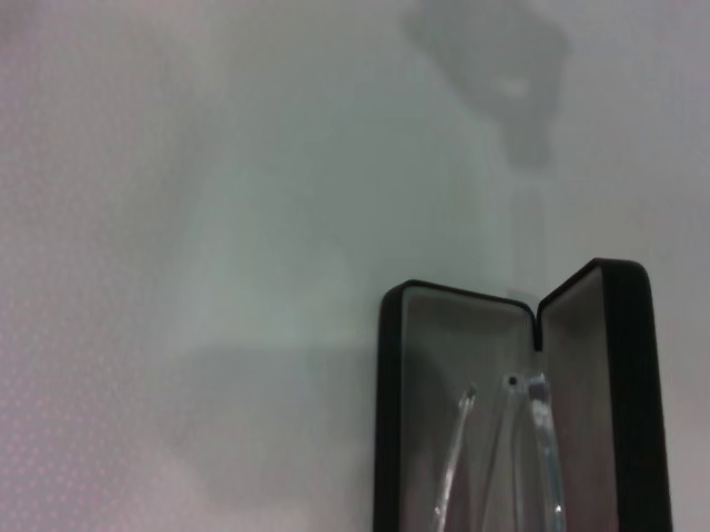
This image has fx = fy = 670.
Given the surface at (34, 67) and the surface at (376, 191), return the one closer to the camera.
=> The surface at (34, 67).
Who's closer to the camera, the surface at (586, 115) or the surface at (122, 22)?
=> The surface at (122, 22).
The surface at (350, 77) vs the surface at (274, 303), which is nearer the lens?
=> The surface at (274, 303).
